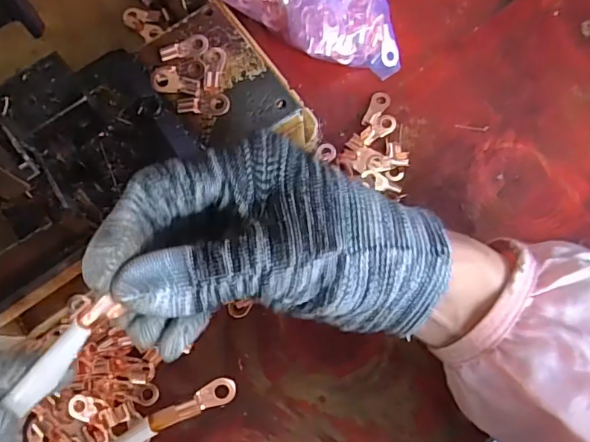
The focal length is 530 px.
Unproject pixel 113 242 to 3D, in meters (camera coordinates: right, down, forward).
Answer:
(-0.059, 0.007, 0.171)

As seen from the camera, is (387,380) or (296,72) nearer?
(387,380)

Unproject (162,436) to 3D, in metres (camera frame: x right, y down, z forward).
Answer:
(-0.073, 0.118, 0.288)

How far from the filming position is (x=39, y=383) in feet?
0.559

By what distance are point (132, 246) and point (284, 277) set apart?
0.171ft

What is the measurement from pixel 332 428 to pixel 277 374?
0.135ft

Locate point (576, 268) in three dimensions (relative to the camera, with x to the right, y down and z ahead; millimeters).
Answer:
(113, 19, 211)

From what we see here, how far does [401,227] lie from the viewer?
19.0 centimetres

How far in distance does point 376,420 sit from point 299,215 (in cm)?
15.6

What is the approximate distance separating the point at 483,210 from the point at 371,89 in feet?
0.337

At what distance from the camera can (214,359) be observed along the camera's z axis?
29.7cm

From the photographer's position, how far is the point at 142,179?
184 mm

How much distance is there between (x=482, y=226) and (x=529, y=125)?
7.2cm

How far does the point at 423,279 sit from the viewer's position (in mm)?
191

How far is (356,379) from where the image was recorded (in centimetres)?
28.9

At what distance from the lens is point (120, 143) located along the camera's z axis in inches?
10.08

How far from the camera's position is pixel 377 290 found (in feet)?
0.607

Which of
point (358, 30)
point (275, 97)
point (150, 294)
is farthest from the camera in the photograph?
point (358, 30)

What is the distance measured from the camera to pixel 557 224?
12.09 inches

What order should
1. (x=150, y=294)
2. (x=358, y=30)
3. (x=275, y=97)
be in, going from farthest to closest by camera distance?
(x=358, y=30), (x=275, y=97), (x=150, y=294)

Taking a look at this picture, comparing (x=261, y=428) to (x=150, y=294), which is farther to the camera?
(x=261, y=428)

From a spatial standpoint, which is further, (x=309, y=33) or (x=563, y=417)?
(x=309, y=33)

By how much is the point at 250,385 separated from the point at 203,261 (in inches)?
5.54
